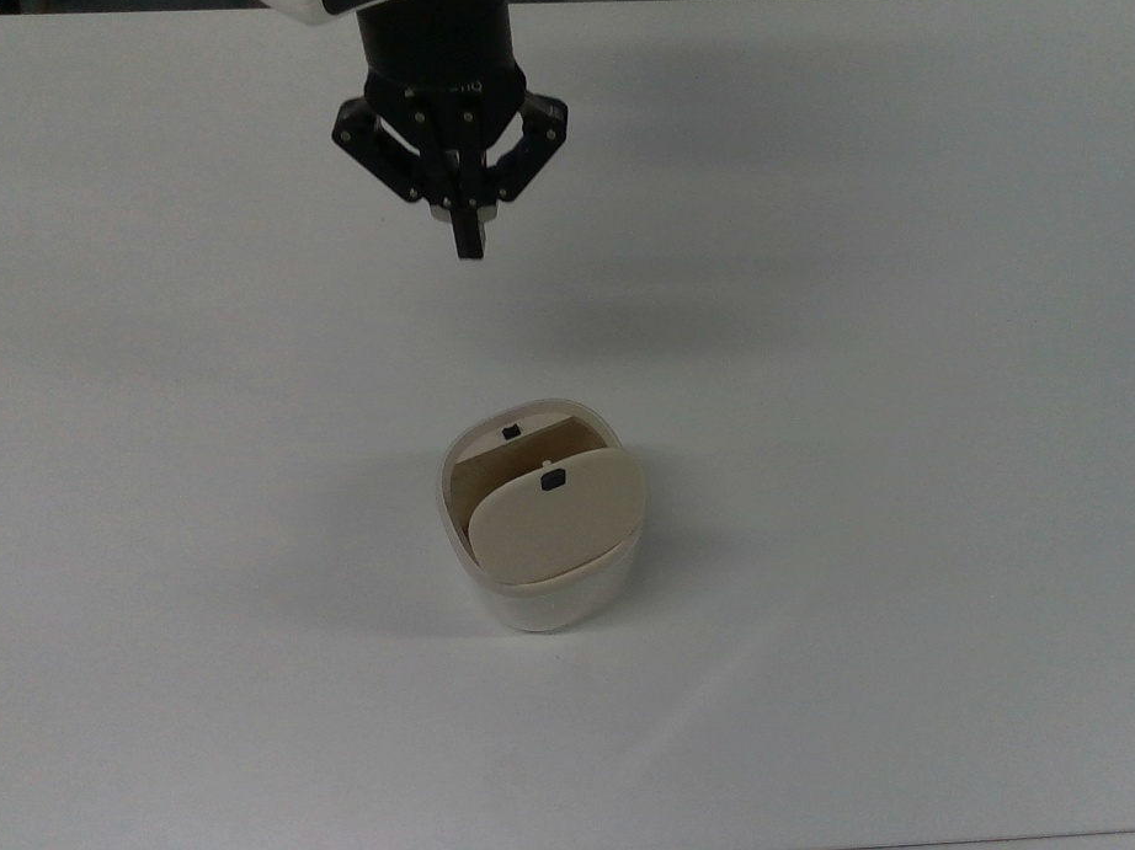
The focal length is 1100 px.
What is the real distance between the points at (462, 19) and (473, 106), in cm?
6.1
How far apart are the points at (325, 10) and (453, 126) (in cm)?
12.2
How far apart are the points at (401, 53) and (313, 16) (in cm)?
6.5
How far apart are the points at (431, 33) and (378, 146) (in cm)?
9.8
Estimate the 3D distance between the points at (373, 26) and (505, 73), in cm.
7.1
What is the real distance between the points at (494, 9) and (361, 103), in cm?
9.9
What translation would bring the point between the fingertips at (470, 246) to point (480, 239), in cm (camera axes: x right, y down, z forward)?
0.8, -0.2, -1.4
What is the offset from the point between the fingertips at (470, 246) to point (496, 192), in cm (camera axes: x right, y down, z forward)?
2.1, -2.4, -4.5
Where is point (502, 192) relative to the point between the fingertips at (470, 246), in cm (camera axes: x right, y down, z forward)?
2.5, -2.3, -4.7
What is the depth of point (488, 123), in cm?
58.4
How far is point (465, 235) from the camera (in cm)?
65.1
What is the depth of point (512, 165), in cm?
60.3
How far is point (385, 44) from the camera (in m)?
0.526
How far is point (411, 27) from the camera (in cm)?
51.6
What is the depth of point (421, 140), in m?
0.585
